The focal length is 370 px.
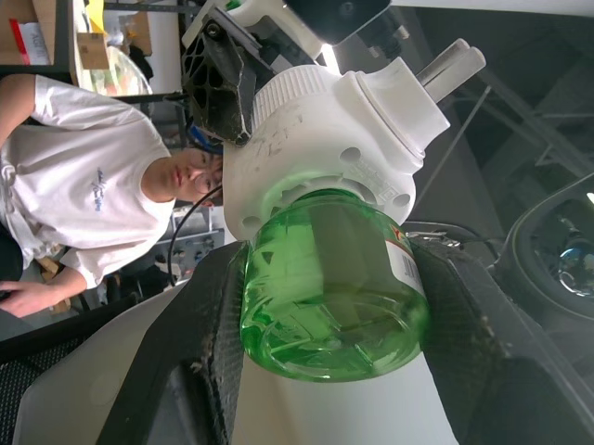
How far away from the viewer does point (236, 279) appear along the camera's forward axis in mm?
80

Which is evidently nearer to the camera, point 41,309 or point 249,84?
point 249,84

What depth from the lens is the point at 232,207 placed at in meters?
0.113

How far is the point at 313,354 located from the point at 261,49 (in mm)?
118

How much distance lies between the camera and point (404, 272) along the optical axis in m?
0.076

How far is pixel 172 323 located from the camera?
6.6cm

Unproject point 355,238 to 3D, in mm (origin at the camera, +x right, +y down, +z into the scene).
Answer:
(12, 3, 81)

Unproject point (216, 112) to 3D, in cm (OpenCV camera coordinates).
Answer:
(-2.7, -3.7, 12.2)

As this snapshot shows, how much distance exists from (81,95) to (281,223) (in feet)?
3.330

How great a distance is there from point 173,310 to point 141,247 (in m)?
1.014

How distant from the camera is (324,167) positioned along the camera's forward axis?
0.099 m

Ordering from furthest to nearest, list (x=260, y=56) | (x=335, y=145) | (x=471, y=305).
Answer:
1. (x=260, y=56)
2. (x=335, y=145)
3. (x=471, y=305)

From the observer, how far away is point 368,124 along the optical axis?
10.3 centimetres

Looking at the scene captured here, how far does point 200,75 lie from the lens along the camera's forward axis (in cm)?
12.7

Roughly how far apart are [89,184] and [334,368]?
3.331 ft

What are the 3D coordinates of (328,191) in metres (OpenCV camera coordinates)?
(0.008, -0.009, 0.101)

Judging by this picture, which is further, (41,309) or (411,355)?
(41,309)

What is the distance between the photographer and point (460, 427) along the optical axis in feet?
0.222

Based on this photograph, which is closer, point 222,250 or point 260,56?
point 222,250

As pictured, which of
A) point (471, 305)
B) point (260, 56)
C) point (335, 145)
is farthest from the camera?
point (260, 56)

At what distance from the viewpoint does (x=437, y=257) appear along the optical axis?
3.10 inches

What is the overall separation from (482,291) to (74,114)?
104.5 cm

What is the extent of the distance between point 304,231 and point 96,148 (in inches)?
39.67
